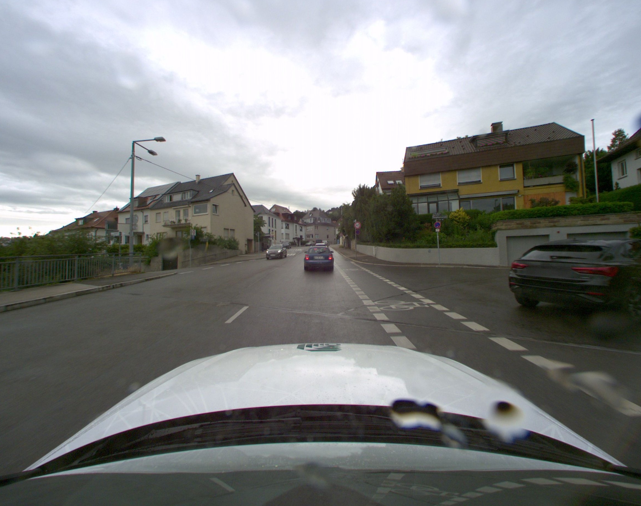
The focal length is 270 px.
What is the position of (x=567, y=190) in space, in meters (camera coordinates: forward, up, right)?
(21.96, 5.03, 20.08)

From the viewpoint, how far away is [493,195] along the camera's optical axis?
23.6 m

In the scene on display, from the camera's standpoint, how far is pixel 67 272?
13999 mm

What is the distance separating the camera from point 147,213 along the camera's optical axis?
39627 mm

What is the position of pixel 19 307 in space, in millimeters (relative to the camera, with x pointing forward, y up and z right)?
(7345, -1491, -8385)

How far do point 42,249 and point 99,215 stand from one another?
149 ft

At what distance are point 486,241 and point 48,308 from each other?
23.1 m

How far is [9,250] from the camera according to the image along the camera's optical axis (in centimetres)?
1662

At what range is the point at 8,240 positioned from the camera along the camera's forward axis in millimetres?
18525

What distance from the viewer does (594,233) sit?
1679cm

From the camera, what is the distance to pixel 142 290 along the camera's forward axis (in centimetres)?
1008

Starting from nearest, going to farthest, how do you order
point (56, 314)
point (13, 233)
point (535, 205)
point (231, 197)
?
point (56, 314), point (13, 233), point (535, 205), point (231, 197)

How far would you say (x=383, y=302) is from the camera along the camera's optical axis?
22.9 feet

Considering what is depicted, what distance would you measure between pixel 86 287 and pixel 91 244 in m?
5.41

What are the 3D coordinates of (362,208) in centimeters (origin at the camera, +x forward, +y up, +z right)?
(3090, 505, 485)

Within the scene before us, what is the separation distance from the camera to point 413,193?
2602cm

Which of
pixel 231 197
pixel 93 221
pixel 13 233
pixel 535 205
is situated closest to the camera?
pixel 13 233

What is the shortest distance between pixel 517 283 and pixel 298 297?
5348 mm

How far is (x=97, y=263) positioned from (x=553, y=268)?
794 inches

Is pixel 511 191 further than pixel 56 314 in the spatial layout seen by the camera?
Yes

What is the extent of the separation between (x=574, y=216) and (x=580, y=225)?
2.13 ft

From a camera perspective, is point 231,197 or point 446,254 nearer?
point 446,254
